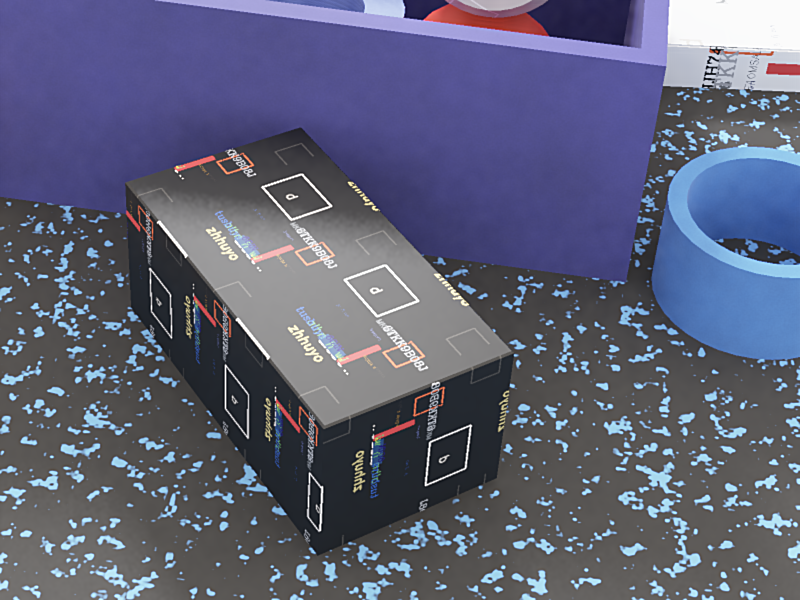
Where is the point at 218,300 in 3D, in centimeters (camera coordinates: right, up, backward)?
(-7.1, 0.0, -71.8)

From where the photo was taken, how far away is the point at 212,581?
702 millimetres

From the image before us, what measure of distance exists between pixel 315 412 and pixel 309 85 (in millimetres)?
187

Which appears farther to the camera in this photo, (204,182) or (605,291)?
(605,291)

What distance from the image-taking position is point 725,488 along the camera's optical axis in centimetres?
75.5

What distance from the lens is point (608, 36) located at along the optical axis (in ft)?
3.231

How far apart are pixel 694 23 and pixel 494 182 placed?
20.9 centimetres

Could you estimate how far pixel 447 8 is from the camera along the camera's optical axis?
2.859 feet

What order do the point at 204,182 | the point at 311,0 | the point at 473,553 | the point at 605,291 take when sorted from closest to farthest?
the point at 473,553 → the point at 204,182 → the point at 605,291 → the point at 311,0

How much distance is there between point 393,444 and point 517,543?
7.0cm

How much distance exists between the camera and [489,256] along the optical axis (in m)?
0.850

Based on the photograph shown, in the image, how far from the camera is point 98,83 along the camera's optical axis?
817 millimetres

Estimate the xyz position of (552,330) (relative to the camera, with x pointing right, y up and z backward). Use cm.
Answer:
(6.8, -1.4, -82.1)

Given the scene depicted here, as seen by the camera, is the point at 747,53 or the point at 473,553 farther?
the point at 747,53

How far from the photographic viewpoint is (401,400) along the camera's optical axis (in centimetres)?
68.3

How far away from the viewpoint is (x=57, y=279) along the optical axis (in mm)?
826

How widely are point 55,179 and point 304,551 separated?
24.2 centimetres

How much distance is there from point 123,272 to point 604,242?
0.718 ft

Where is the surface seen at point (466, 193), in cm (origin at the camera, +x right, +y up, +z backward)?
(3.0, 4.8, -82.8)

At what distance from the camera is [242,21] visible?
0.784 meters

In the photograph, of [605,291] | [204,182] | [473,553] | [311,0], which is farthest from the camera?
[311,0]

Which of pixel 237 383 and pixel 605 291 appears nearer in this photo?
pixel 237 383

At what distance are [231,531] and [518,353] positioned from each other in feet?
0.530
